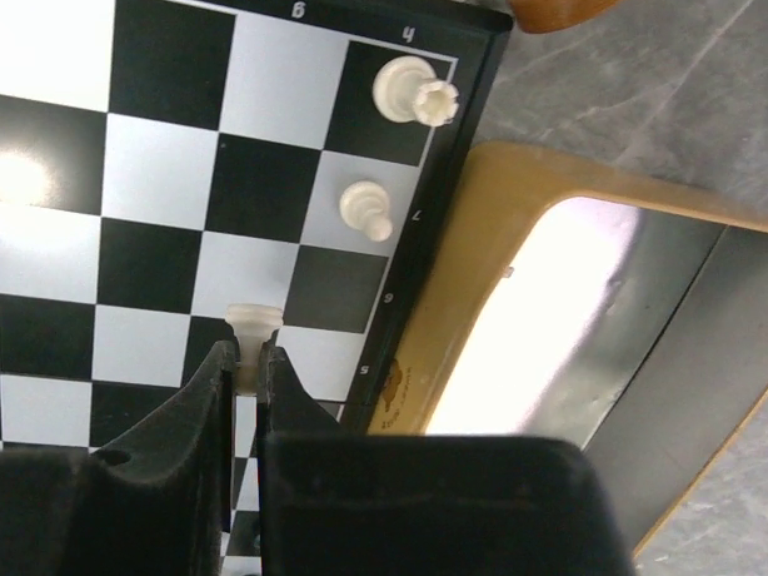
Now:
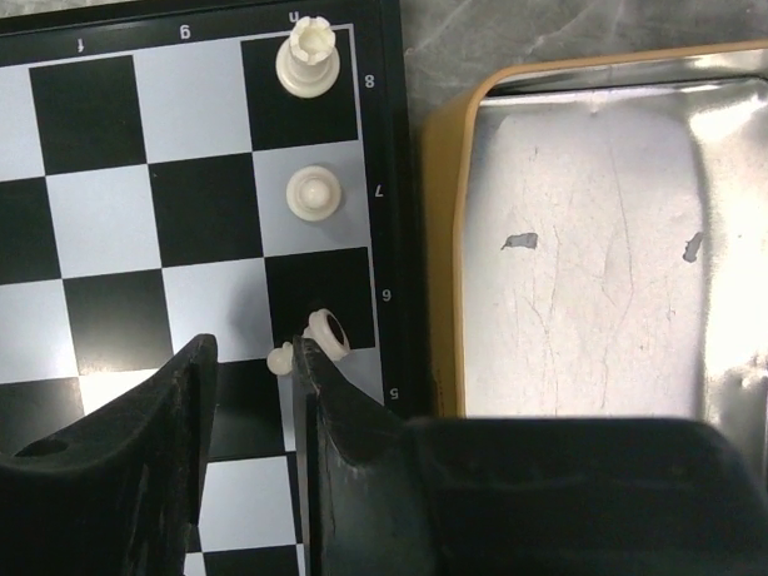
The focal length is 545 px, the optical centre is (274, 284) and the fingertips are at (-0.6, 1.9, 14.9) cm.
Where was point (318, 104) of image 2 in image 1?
[396, 125]
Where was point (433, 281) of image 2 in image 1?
[433, 303]
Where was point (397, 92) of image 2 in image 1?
[469, 130]
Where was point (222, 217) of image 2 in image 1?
[273, 199]
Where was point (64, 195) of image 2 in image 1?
[123, 138]
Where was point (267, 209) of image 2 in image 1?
[316, 204]
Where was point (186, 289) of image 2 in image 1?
[221, 255]
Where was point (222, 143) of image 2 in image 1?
[297, 133]
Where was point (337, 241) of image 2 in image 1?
[366, 246]
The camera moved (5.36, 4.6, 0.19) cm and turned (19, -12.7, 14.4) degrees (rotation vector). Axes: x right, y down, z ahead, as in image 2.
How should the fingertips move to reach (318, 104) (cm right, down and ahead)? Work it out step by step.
Same point in image 1: (396, 125)
Lens distortion: small
Without the rotation = (396, 125) rotated by (-19, 12.7, -14.4) degrees = (499, 263)
Parallax in x = 499 - 318 = 181 px
Pixels from centre = 499 - 274 = 225 px
Depth = (focal length * move right - pixels from centre * move ahead) / parallax = (545 * 5.36 - 225 * 0.19) / 181 = (2921.2 - 42.75) / 181 = 2878.45 / 181 = 15.9 cm
Right of the camera = (x - centre x) * depth / focal length = (318 - 274) * 15.9 / 545 = 1.3 cm
Down from the camera = (y - centre y) * depth / focal length = (104 - 284) * 15.9 / 545 = -5.3 cm
Offset = (right, down, depth) - fingertips = (1.3, -5.3, 15.9) - (-0.6, 1.9, 14.9) = (1.9, -7.2, 1.0) cm
Between the fingers? no
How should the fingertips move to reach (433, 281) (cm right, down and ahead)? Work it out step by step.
Same point in image 1: (433, 303)
Lens distortion: small
Without the rotation = (433, 303) rotated by (-19, 12.7, -14.4) degrees = (615, 438)
Parallax in x = 615 - 433 = 182 px
Pixels from centre = 615 - 274 = 341 px
Depth = (focal length * move right - pixels from centre * move ahead) / parallax = (545 * 5.36 - 341 * 0.19) / 182 = (2921.2 - 64.79) / 182 = 2856.41 / 182 = 15.7 cm
Right of the camera = (x - centre x) * depth / focal length = (433 - 274) * 15.7 / 545 = 4.6 cm
Down from the camera = (y - centre y) * depth / focal length = (281 - 284) * 15.7 / 545 = -0.1 cm
Offset = (right, down, depth) - fingertips = (4.6, -0.1, 15.7) - (-0.6, 1.9, 14.9) = (5.2, -2.0, 0.8) cm
Between the fingers? no
